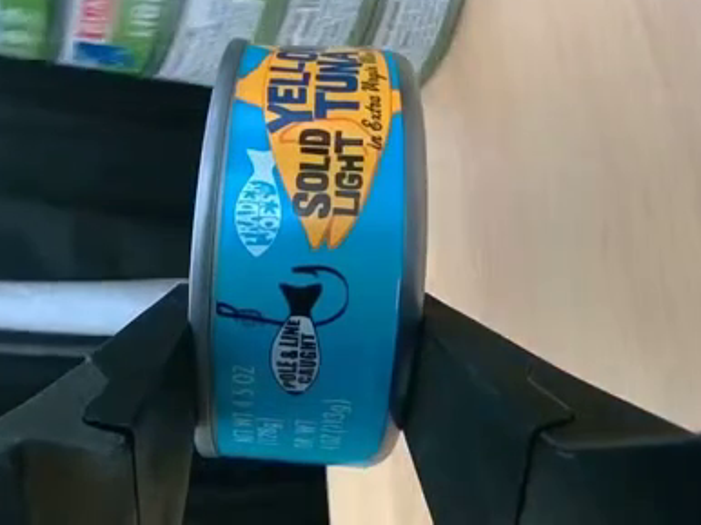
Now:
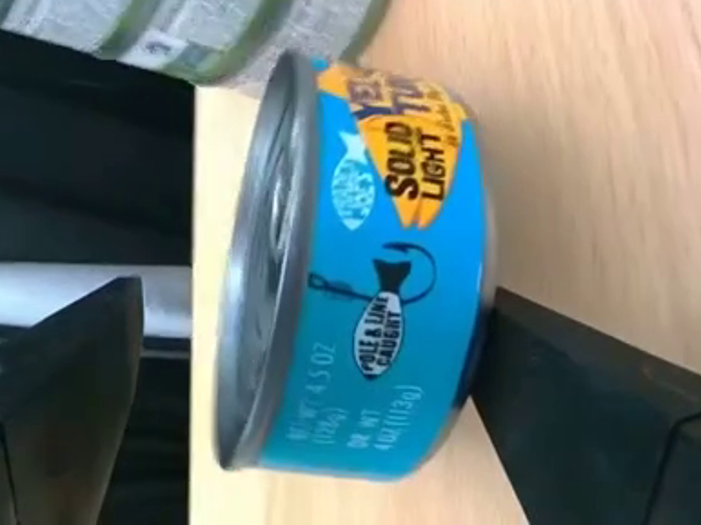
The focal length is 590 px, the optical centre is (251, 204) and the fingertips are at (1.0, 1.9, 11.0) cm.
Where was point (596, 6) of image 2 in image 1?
[626, 1]
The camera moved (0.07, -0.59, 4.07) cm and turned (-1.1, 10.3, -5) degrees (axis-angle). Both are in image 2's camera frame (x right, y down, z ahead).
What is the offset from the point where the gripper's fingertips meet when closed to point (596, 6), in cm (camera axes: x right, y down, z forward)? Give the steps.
In image 1: (626, 1)
Lens distortion: small
Without the rotation = (626, 1) rotated by (1.1, -10.3, 5) degrees = (508, 34)
Shift in x = 508 - 596 = -88 px
Pixels from centre = 508 - 251 = 257 px
Depth = (focal length * move right - pixels from centre * move ahead) / shift = (590 * 0.07 - 257 * 4.07) / (-88) = (41.3 - 1045.99) / (-88) = -1004.69 / (-88) = 11.4 cm
Right of the camera = (x - centre x) * depth / focal length = (596 - 251) * 11.4 / 590 = 6.7 cm
Down from the camera = (y - centre y) * depth / focal length = (6 - 204) * 11.4 / 590 = -3.8 cm
From the fingertips = (right, down, depth) - fingertips = (6.7, -3.8, 11.4) - (1.0, 1.9, 11.0) = (5.7, -5.7, 0.4) cm
Between the fingers? no
